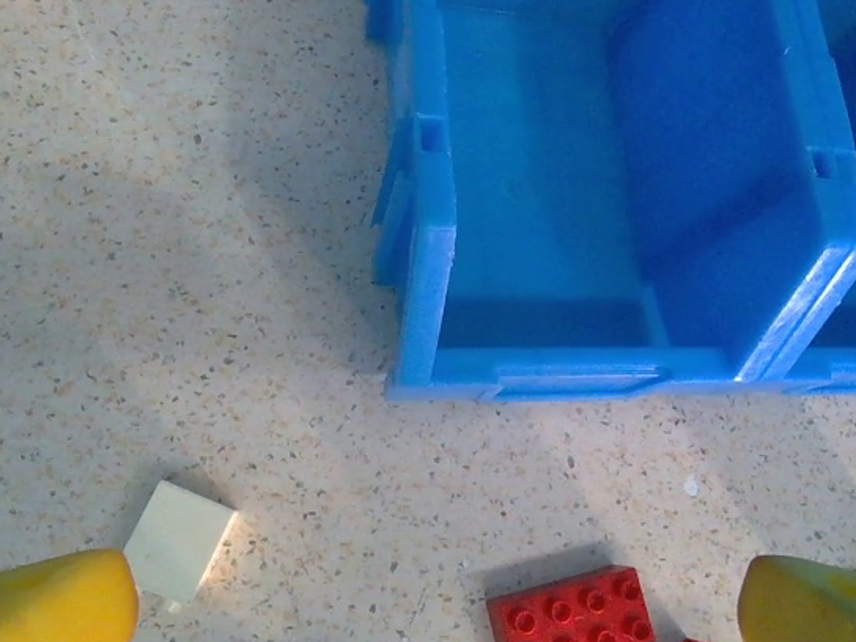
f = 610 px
From this view, does the white brick at (x=180, y=537) appear narrower than 60 mm?
(1) Yes
(2) No

1

Would the white brick at (x=180, y=537) need to be nudged right or left to be horizontally centred in the image?
(1) left
(2) right

2

